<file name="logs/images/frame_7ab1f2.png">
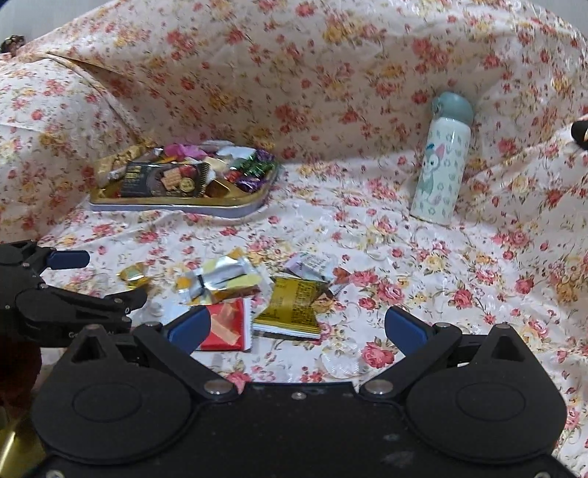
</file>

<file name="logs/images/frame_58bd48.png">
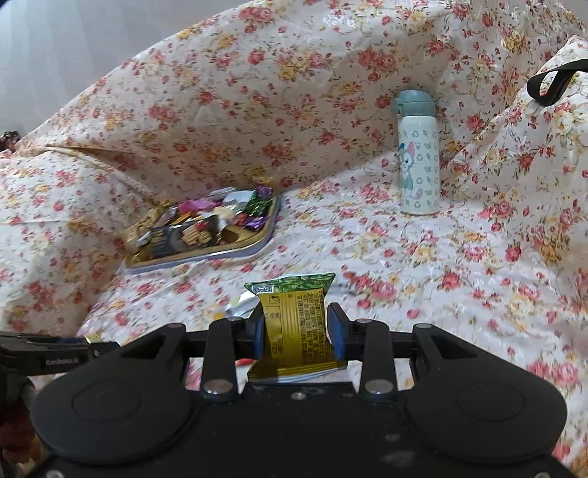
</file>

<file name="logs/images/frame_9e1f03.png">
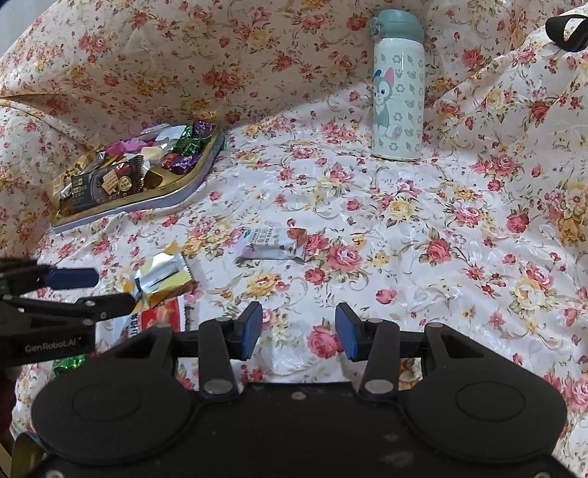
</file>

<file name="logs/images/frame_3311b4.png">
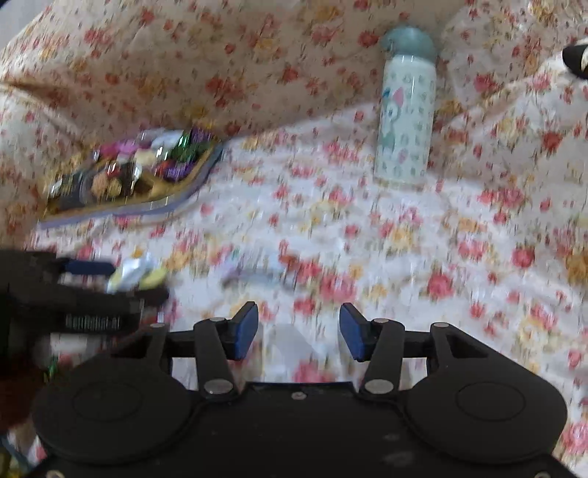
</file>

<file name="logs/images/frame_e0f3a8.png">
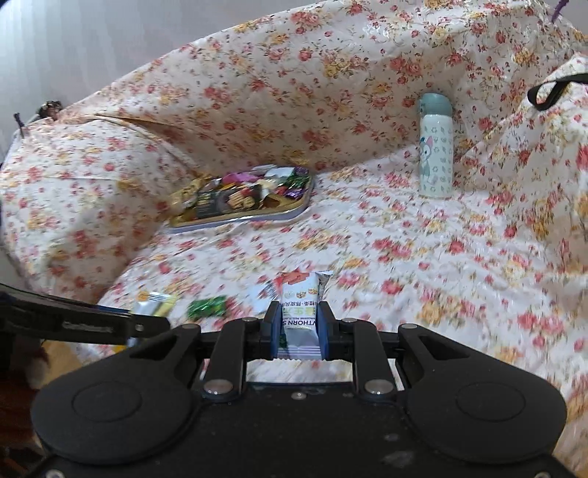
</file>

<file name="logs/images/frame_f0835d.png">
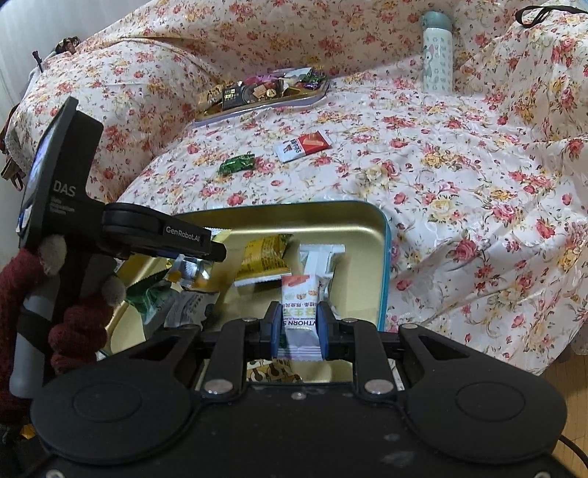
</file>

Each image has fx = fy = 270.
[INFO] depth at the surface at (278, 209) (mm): 290
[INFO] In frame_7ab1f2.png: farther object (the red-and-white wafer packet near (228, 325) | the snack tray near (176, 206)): snack tray
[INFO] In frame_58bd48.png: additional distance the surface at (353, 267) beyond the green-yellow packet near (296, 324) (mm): 224
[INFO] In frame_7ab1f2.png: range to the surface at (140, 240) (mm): 308
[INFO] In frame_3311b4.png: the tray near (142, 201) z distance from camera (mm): 264
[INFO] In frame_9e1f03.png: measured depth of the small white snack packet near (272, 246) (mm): 225
